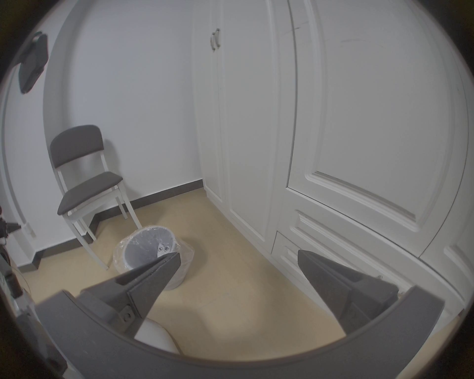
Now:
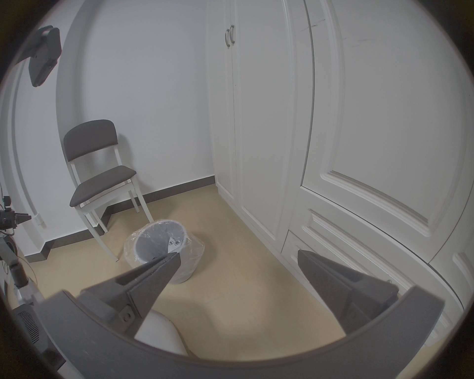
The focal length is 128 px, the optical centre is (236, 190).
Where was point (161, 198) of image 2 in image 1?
[149, 204]
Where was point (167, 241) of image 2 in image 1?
[157, 247]
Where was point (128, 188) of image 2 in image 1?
[115, 194]
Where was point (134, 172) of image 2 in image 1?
[121, 178]
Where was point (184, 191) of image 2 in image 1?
[172, 196]
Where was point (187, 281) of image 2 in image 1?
[179, 287]
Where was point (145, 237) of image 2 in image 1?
[134, 244]
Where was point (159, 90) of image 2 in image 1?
[146, 94]
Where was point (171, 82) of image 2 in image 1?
[158, 85]
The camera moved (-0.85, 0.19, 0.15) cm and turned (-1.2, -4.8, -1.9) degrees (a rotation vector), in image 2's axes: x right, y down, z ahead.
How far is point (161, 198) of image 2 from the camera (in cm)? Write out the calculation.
Match in image 1: (149, 204)
Lens distortion: too large to triangulate
Depth by eye ≈ 111.8 cm
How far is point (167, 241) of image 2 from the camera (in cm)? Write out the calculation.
Match in image 1: (157, 247)
Lens distortion: too large to triangulate
Depth by eye ≈ 54.1 cm
